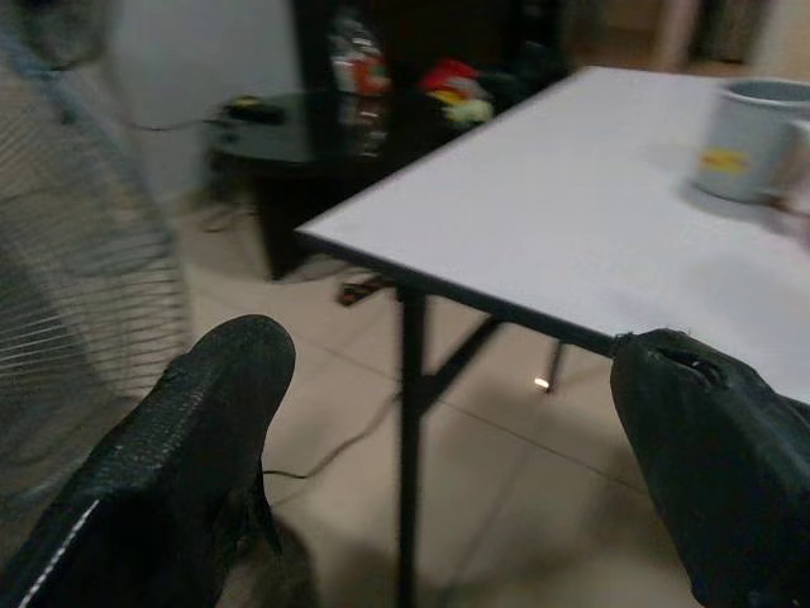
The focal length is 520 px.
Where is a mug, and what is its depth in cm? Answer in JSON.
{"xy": [756, 139], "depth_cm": 37.5}
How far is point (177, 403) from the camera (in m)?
0.066
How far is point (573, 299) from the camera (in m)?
0.320
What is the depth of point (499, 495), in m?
0.887
